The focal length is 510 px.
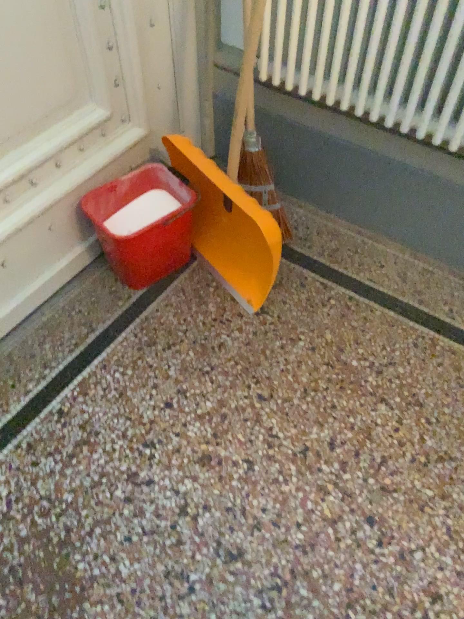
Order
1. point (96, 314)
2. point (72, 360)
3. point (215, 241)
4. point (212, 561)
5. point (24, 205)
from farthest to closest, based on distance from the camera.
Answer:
point (215, 241)
point (96, 314)
point (72, 360)
point (24, 205)
point (212, 561)

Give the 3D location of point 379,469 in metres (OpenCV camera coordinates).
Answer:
(0.37, 0.41, 1.27)

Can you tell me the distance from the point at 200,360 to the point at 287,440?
336mm

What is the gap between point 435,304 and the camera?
157 cm

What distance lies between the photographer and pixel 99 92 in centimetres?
142

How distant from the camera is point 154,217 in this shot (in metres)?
1.58

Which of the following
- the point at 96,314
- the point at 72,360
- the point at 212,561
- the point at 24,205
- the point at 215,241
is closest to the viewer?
the point at 212,561

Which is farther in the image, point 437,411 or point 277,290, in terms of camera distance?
point 277,290

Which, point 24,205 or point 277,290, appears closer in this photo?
point 24,205

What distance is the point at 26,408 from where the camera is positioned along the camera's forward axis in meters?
1.38

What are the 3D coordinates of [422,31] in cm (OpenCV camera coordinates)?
(46, -64, 122)

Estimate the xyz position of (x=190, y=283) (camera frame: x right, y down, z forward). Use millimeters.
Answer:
(-129, -65, 1650)

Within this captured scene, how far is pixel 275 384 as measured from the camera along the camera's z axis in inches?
55.8

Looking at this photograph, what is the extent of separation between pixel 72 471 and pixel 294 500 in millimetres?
553

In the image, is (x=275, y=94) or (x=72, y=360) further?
(x=275, y=94)

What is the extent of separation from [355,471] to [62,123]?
1.18 metres

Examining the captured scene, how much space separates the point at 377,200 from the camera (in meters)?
1.68

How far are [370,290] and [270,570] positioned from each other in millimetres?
873

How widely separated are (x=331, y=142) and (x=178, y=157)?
49 cm

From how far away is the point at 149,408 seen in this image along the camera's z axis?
138cm

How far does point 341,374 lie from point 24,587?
93 cm

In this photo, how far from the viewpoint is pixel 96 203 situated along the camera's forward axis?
150 cm

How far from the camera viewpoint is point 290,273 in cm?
168
